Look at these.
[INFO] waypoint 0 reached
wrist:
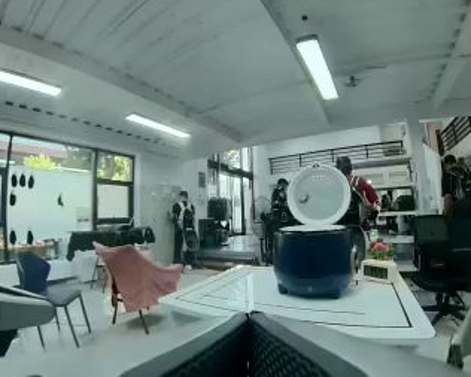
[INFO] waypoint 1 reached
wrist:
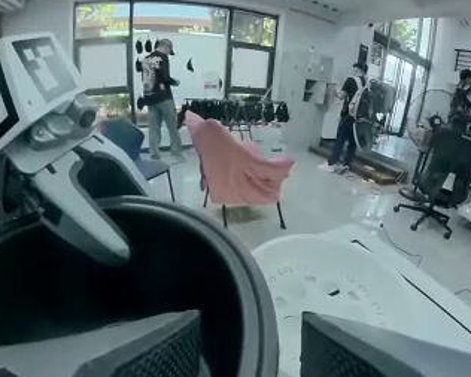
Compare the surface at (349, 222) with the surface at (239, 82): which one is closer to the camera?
surface at (349, 222)
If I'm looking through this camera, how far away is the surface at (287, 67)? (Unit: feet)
12.2
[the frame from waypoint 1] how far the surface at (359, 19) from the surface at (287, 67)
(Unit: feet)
5.7
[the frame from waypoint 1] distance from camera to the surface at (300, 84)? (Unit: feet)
12.1
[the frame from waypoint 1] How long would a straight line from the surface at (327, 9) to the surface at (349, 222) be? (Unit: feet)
13.9
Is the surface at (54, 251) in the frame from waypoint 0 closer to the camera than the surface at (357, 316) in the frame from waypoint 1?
No
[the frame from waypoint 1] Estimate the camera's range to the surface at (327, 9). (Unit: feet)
11.7
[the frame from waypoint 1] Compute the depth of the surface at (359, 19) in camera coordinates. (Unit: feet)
10.8
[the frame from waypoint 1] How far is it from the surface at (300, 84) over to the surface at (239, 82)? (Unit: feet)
3.8
